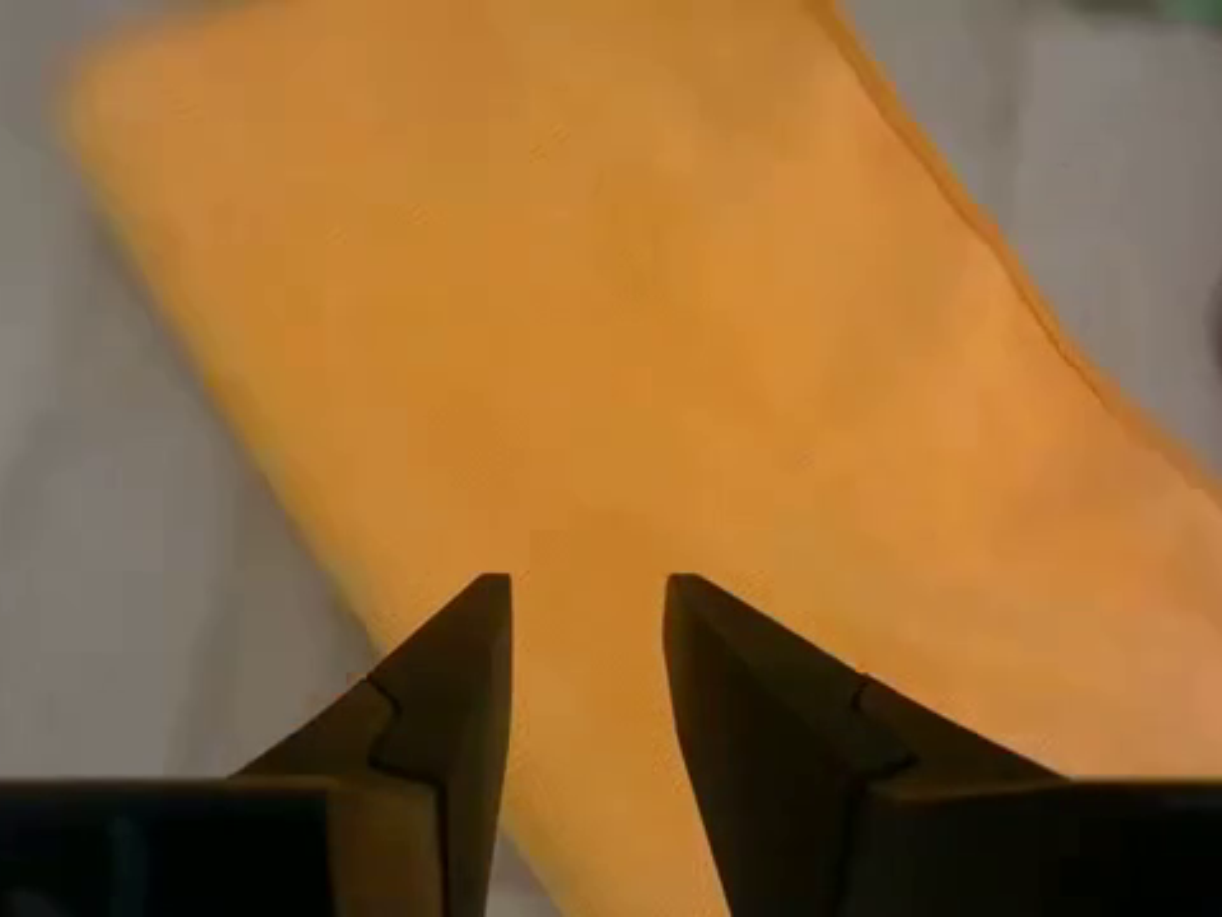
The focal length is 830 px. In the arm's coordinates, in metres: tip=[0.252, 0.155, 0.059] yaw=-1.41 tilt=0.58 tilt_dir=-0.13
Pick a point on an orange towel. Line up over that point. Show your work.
Orange towel: pixel (599, 304)
Spot straight below the gripper: (506, 612)
Gap right in the picture ≈ 0.023 m
Gap up in the picture ≈ 0.073 m
Picture right, in the arm's axes = (cos(yaw), sin(yaw)) = (cos(-1.41), sin(-1.41)) = (0.160, -0.987)
Picture up, in the arm's axes = (-sin(yaw), cos(yaw)) = (0.987, 0.160)
Move = gap right × picture right + gap up × picture up = 0.023 × (0.160, -0.987) + 0.073 × (0.987, 0.160) = (0.076, -0.011) m
Goal = tip + move = (0.252, 0.155) + (0.076, -0.011) = (0.328, 0.144) m
Length of the move = √(0.076² + (-0.011)²) = 0.077 m
Lined up already (within 0.02 m)? 0.077 ≥ 0.02, so no
